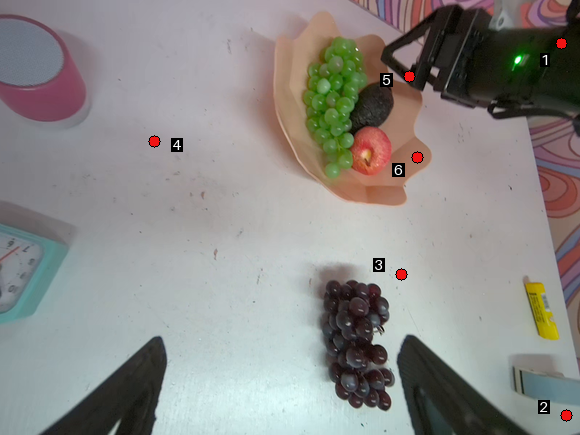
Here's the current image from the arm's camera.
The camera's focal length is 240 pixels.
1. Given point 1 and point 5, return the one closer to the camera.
point 1
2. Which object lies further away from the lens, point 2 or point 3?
point 2
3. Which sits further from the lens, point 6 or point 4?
point 6
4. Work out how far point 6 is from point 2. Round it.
~57 cm
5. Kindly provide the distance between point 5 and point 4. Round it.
~29 cm
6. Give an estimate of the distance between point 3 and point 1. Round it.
~28 cm
